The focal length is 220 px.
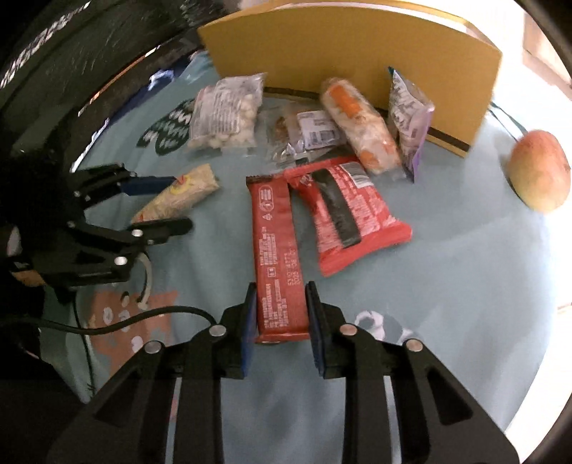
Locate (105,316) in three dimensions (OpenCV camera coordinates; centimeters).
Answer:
(-18.3, 8.5, 15.8)

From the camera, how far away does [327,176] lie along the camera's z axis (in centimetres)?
14.4

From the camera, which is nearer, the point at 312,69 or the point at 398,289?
the point at 398,289

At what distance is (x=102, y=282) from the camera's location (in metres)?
0.11

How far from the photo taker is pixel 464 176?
0.466ft

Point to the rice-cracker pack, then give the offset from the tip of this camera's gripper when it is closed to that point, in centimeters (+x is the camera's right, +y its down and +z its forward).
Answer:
(178,196), offset (-9.0, -6.8, 4.0)

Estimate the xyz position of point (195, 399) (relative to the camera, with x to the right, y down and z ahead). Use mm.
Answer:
(-24, 45, 43)

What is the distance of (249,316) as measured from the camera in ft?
0.29

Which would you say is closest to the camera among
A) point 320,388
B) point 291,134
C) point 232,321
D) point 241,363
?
point 241,363

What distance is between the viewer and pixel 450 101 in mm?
115

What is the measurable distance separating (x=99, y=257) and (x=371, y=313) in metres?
0.18

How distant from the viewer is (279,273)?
0.12 meters

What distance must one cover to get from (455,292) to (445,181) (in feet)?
0.31

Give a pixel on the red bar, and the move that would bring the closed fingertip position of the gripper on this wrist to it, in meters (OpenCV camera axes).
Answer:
(275, 257), offset (-0.006, -0.023, -0.004)

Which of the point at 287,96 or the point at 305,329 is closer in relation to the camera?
the point at 305,329

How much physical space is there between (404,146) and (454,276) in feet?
0.33

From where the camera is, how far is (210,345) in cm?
6.7

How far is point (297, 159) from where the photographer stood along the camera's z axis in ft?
0.56

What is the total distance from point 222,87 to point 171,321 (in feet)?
0.74
